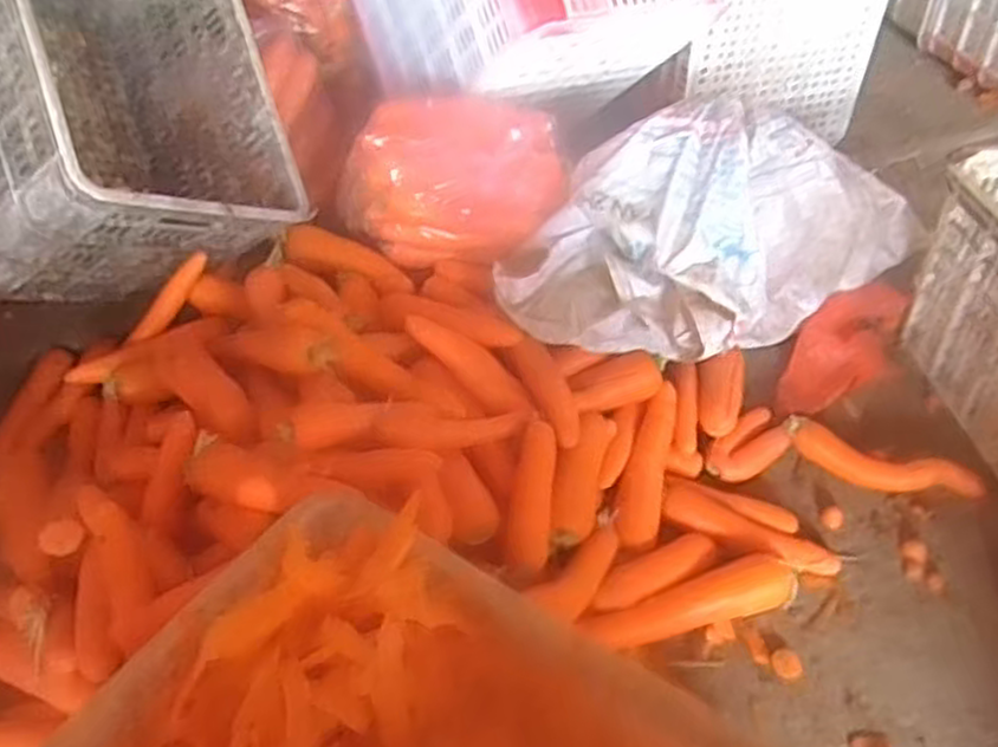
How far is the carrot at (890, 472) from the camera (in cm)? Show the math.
Edge pixels: (791, 440), (981, 496)
True span ≈ 24.9 cm
Span in pixels = √((981 - 791)² + (496 - 440)²) = 198 px
Focal length ≈ 890 px
Distance = focal length · true span / span in pixels = 890 · 24.9 / 198 = 111.9 cm
